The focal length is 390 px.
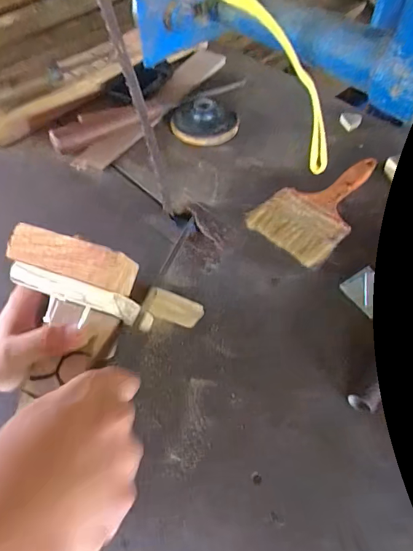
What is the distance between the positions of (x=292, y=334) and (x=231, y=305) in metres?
0.06

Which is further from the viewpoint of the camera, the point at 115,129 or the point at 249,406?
the point at 115,129

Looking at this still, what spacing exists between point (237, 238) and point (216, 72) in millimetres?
332

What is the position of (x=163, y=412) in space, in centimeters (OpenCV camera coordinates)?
(-3.5, 11.3, 32.3)

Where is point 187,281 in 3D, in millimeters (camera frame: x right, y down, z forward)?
(-19, 7, 396)

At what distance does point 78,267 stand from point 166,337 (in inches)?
5.71

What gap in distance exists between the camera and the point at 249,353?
35.2 cm

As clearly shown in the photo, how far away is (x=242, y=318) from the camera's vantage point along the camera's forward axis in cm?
37.3

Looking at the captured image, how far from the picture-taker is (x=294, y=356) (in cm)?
35.0

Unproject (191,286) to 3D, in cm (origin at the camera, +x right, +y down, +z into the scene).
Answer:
(-1.5, 1.1, 39.4)

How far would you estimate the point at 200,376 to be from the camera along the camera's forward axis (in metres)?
0.34

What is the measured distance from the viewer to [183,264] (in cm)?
40.7

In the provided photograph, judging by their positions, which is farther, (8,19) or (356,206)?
(8,19)

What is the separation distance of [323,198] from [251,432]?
26.2 cm

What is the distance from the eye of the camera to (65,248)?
0.782 feet

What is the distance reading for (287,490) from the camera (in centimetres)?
29.2

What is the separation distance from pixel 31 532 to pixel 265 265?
302 mm

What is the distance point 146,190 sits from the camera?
0.47 meters

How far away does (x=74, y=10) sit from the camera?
1288mm

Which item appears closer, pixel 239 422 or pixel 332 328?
pixel 239 422

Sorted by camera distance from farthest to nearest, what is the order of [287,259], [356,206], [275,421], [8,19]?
1. [8,19]
2. [356,206]
3. [287,259]
4. [275,421]

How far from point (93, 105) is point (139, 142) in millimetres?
91

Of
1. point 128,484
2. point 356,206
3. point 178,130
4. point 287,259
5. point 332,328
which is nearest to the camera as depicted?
point 128,484
